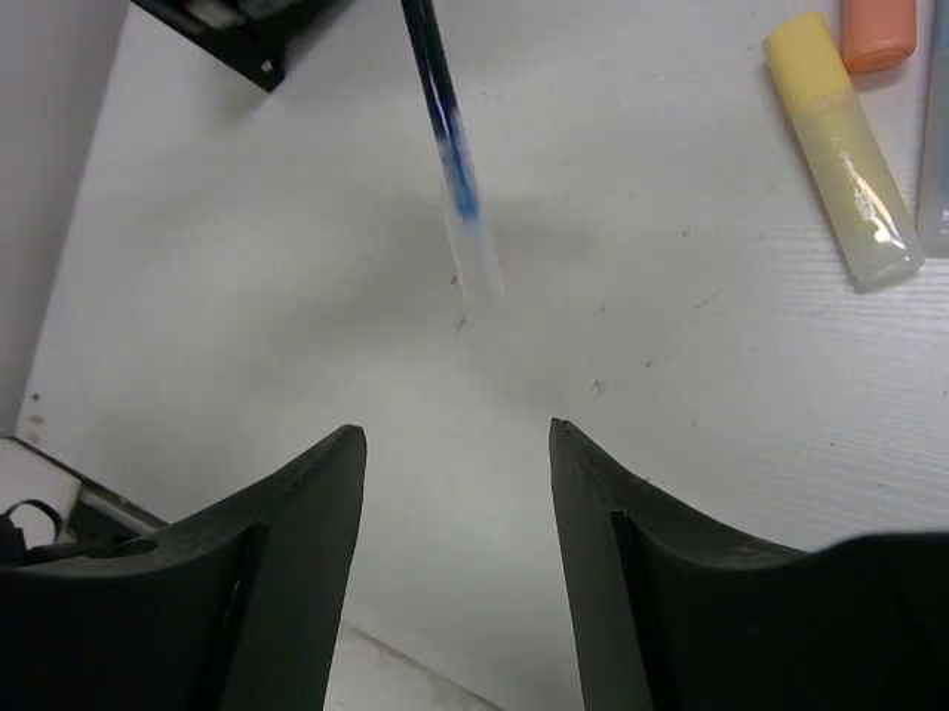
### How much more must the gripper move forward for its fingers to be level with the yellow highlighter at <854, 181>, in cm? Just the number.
11.4

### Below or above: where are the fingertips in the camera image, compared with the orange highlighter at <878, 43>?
below

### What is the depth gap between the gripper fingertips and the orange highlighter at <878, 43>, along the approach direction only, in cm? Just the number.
15.6

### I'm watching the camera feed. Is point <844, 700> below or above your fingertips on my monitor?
below

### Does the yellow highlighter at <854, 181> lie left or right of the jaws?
right

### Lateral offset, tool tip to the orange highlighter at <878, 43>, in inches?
6.3 to the right

